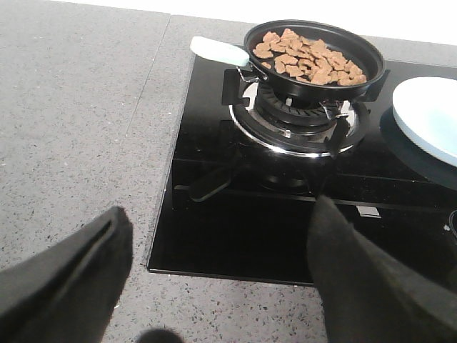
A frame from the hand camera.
Would sliding the pale handle located at (210, 49) a little leftward in the image bring it nearer to the meat located at (308, 61)?
a. yes
b. no
Answer:
b
Suppose the camera faces due south. Is the pale handle located at (210, 49) on the west or east side of the meat located at (308, 61)?
a. west
b. east
Answer:
b
Which vertical line of a 3x3 composition grid lies closer to the plate located at (424, 108): left or right?
a. left
b. right
Answer:
b
